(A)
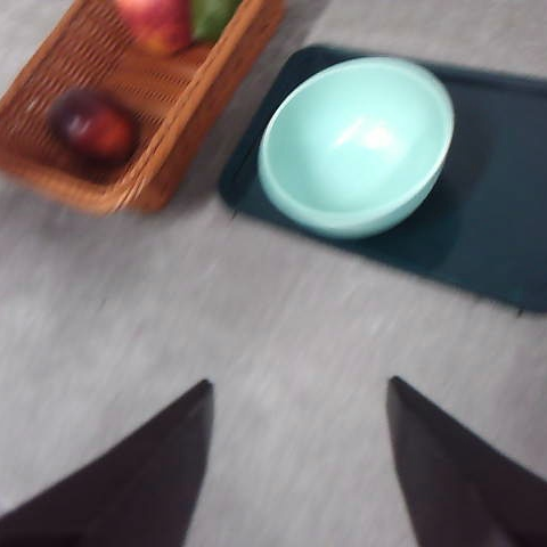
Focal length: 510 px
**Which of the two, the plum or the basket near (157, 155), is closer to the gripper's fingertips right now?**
the basket

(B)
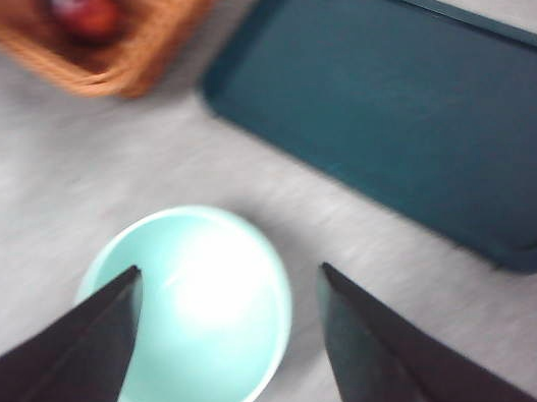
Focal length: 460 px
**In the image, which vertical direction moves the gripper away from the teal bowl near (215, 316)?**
up

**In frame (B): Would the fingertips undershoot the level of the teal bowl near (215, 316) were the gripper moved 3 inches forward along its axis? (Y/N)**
Y

